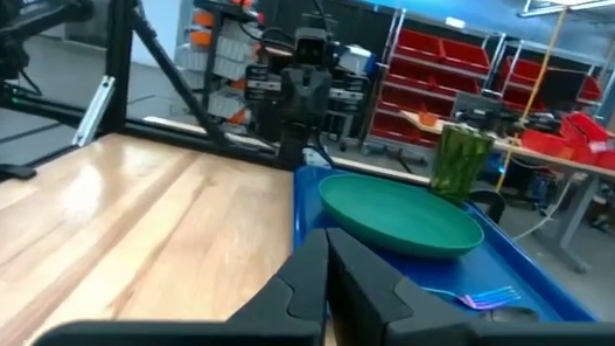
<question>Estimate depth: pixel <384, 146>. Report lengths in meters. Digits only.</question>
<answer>3.791</answer>
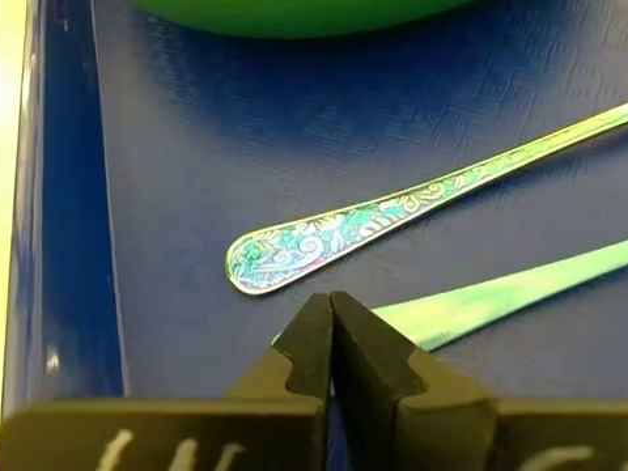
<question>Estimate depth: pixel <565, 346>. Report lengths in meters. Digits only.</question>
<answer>0.096</answer>
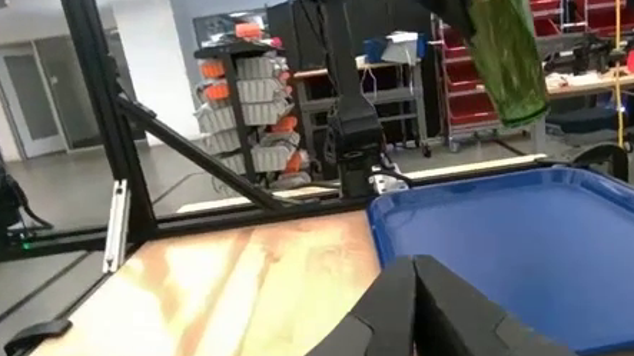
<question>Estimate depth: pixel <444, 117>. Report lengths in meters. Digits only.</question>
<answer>4.009</answer>
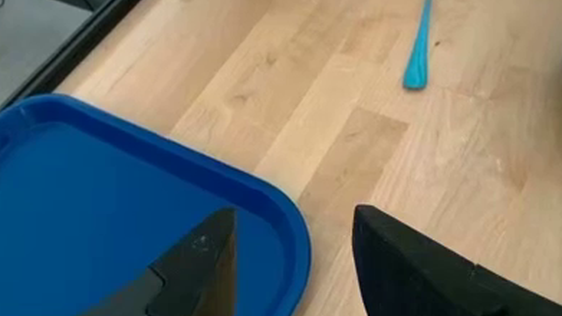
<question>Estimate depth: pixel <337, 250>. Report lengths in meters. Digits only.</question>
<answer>0.346</answer>
